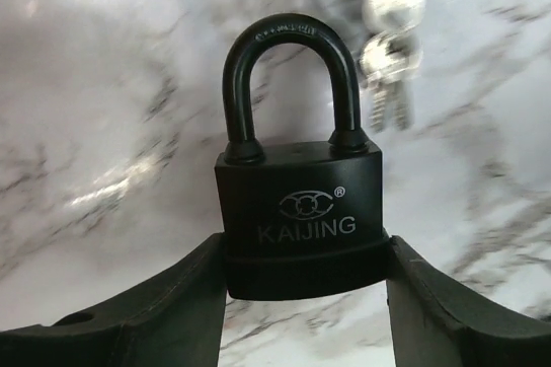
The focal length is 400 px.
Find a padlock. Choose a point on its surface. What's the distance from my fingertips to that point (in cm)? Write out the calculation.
Where the fingertips would meet: at (309, 243), depth ≈ 14.9 cm
Padlock: at (302, 203), depth ≈ 12.1 cm
Forward = object depth - fingertip depth = 12.1 - 14.9 = -2.8 cm
Right of the fingertips ≈ -0.1 cm
Down from the fingertips ≈ -1.6 cm
Distance = sqrt(forward^2 + right^2 + down^2) = sqrt((-2.8)^2 + (-0.1)^2 + (-1.6)^2) = 3.2 cm
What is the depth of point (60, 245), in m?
0.159
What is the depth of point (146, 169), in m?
0.154
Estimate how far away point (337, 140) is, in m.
0.126
